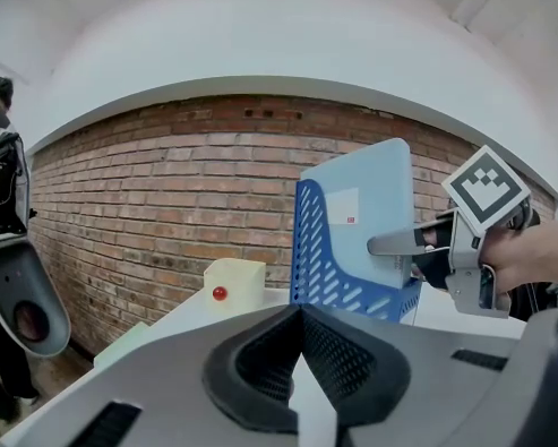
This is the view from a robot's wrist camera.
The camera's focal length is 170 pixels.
measured depth of the spot at pixel (x=413, y=88) = 39.5 cm
spatial distance the spot at pixel (x=259, y=276) to the spot at pixel (x=312, y=165) = 40.2 cm
camera-to-spot at pixel (x=417, y=187) distance = 53.9 cm
more distant of the spot at pixel (x=312, y=165) / the spot at pixel (x=391, y=283) = the spot at pixel (x=312, y=165)
the spot at pixel (x=320, y=144) distance from lens = 56.3 cm
